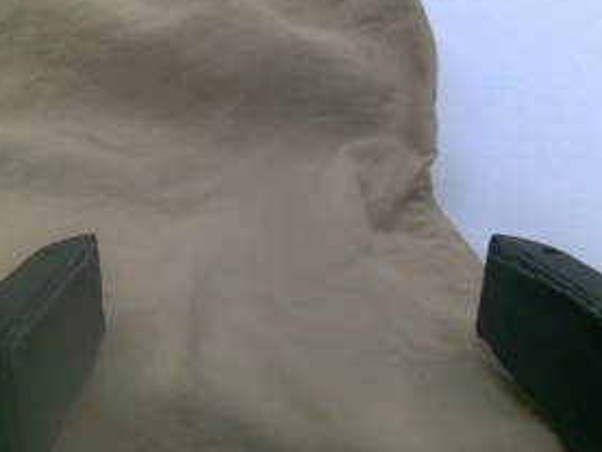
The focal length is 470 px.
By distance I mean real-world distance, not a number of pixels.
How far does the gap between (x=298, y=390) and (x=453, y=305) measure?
0.046 m

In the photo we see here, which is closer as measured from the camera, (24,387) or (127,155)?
(24,387)

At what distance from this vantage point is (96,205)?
13.6 centimetres

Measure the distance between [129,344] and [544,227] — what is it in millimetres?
149

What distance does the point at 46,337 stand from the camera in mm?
69

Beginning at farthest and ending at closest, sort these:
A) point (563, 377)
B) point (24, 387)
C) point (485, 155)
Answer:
point (485, 155), point (563, 377), point (24, 387)

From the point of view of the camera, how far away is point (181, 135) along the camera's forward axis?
0.156 m

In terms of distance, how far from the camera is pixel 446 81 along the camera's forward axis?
0.213m

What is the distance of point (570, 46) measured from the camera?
23.6 cm

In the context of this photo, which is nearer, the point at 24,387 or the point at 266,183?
the point at 24,387

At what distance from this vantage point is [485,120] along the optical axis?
0.668 ft

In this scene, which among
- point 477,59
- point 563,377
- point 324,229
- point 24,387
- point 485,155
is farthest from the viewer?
point 477,59

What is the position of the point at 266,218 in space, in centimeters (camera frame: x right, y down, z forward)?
(-1.0, -0.2, 13.8)

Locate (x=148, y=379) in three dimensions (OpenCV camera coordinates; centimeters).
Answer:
(-3.1, 3.1, 9.3)

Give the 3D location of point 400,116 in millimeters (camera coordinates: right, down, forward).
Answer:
(32, -36, 159)

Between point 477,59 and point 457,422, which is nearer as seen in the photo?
point 457,422

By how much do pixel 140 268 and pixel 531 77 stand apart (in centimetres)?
19.1

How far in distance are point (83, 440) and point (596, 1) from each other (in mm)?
301

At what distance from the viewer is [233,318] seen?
0.109 m

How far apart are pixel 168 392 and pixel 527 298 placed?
7.0 centimetres

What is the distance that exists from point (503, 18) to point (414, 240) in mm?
163

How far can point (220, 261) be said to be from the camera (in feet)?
0.409

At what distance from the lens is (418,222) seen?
5.57 inches
